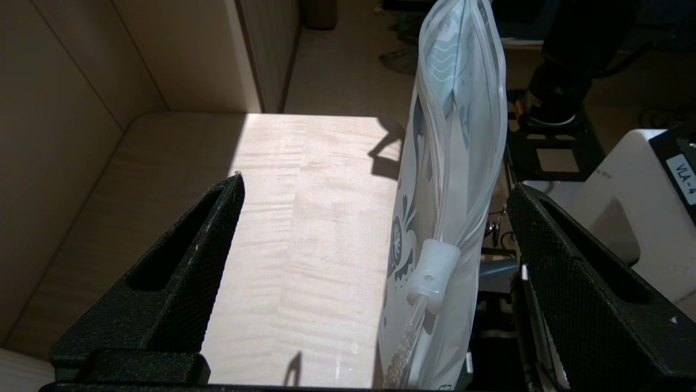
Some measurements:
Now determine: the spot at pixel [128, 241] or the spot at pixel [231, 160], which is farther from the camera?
The spot at pixel [231, 160].
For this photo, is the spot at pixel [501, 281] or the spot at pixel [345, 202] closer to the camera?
The spot at pixel [345, 202].
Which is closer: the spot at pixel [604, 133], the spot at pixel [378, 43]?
The spot at pixel [604, 133].
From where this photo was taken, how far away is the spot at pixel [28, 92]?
Approximately 0.317m.
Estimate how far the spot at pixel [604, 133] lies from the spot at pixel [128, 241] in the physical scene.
Approximately 1.808m.
